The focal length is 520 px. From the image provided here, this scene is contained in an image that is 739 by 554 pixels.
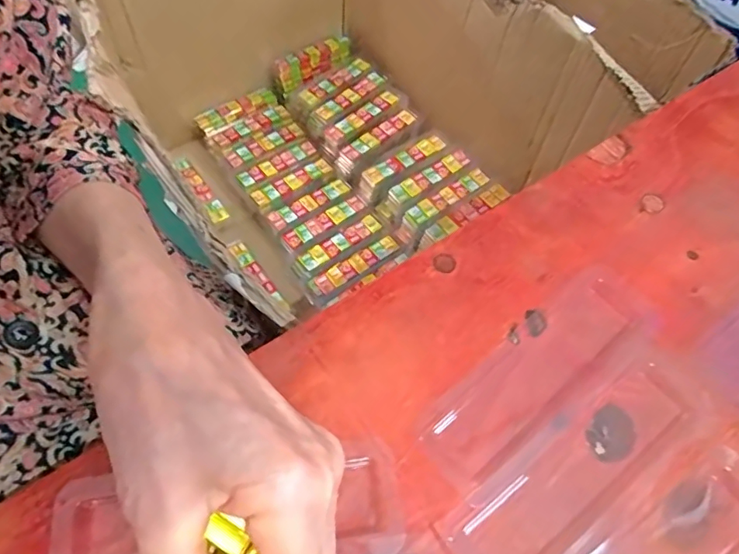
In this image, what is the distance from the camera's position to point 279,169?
728 mm

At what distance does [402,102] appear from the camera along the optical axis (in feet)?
2.468

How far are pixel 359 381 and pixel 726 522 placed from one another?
0.171 metres

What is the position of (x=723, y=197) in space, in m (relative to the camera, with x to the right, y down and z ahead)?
(0.213, -0.048, 0.310)

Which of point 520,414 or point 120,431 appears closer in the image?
point 120,431

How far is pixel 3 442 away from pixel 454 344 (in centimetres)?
22.3

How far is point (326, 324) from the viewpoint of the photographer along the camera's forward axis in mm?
261

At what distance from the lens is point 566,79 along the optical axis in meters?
0.529

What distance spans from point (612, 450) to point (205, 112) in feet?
2.331

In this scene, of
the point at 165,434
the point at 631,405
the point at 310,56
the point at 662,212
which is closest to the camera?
the point at 165,434

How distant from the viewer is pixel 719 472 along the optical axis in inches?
9.15

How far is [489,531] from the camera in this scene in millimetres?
220

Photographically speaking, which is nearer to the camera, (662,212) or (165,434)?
(165,434)

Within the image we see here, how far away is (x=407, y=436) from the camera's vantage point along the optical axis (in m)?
0.234

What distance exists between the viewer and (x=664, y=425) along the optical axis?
242 millimetres

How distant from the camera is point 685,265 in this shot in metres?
0.286

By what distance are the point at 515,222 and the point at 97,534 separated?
0.253 m

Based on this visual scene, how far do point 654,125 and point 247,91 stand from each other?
2.003ft

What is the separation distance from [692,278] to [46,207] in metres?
0.333

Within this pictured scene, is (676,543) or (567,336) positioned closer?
(676,543)

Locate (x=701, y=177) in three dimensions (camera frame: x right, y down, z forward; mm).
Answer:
(206, -62, 320)

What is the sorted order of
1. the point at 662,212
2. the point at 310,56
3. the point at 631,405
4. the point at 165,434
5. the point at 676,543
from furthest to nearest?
the point at 310,56, the point at 662,212, the point at 631,405, the point at 676,543, the point at 165,434

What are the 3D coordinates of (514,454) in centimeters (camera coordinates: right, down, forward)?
(6.6, 8.1, 23.6)
